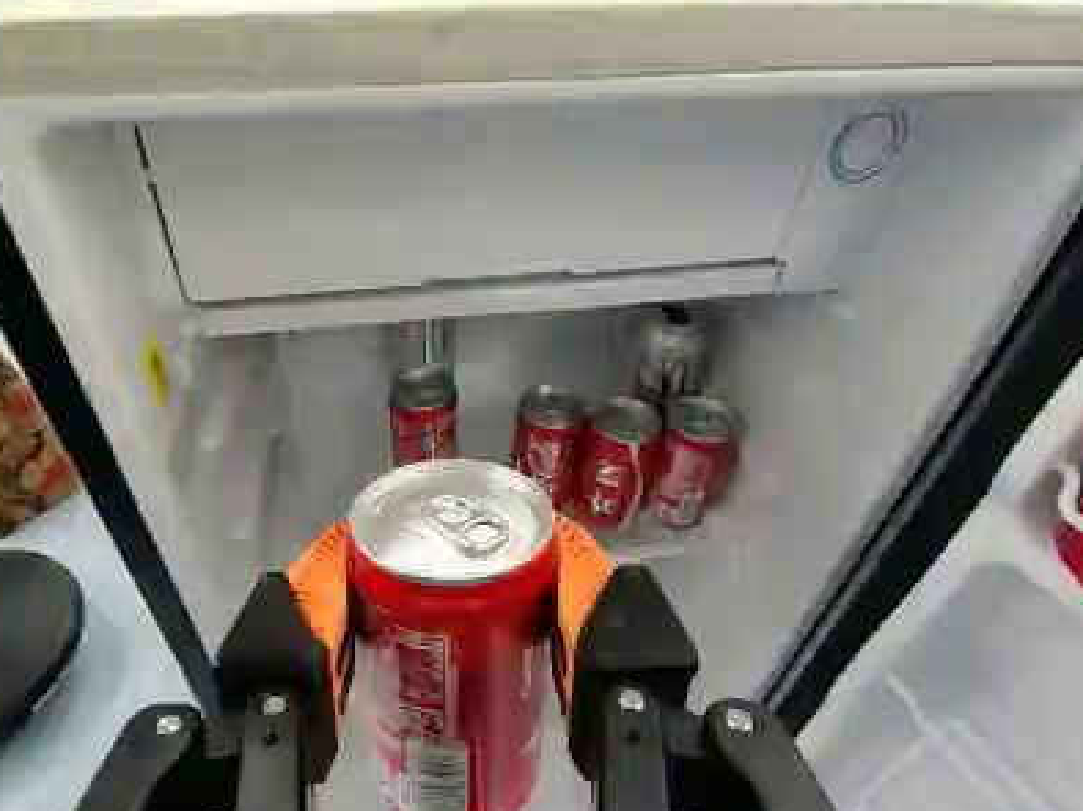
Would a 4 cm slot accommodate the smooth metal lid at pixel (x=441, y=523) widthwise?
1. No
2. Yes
1.
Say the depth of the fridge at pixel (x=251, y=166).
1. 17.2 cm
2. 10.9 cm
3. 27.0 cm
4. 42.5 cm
3.
